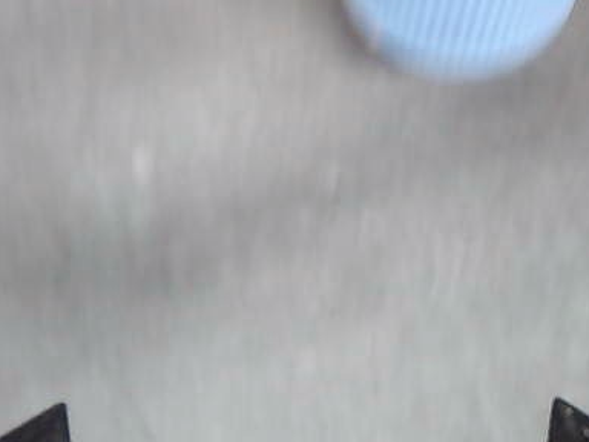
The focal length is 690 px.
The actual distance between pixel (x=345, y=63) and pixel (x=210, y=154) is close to 6.8 cm.
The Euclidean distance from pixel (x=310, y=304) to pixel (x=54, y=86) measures 13.7 cm.
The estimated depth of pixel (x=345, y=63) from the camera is 29.4 cm.
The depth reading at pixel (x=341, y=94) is 29.2 cm.
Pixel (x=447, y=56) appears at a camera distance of 24.8 cm.
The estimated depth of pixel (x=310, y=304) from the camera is 27.7 cm.
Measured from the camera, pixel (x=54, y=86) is 29.1 cm away.
